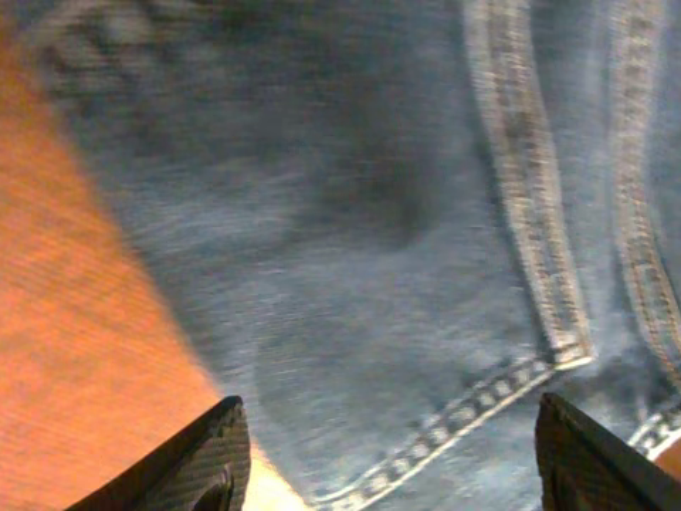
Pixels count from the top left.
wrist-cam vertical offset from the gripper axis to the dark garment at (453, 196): Up by 1.6 centimeters
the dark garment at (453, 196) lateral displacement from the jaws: Right by 2.2 centimeters
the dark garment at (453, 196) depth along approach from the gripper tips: 9.4 centimeters
